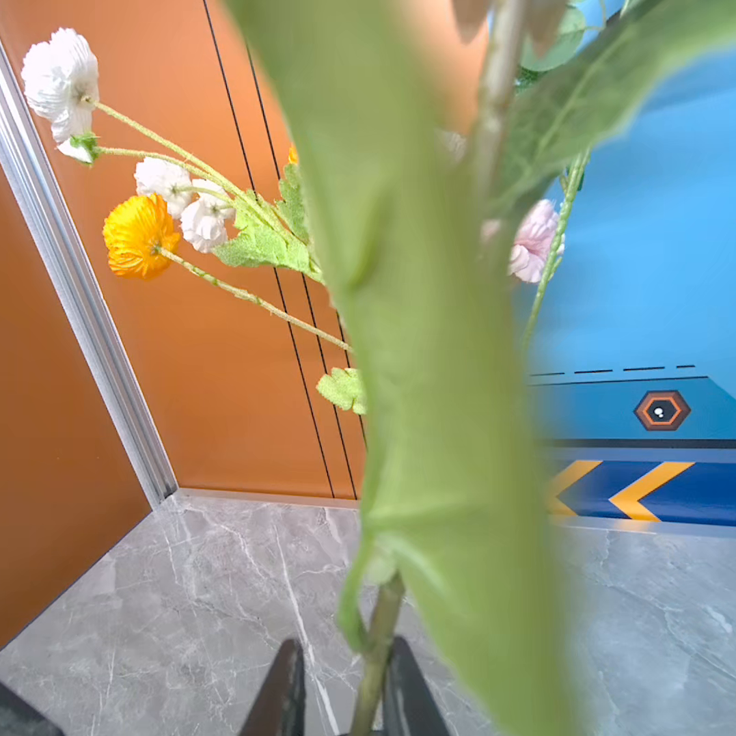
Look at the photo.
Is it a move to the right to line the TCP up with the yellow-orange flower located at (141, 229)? no
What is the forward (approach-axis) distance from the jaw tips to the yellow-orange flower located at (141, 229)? 29.6 centimetres
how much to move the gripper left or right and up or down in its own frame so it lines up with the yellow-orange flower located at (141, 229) left: 14.4 centimetres; up: 3.8 centimetres
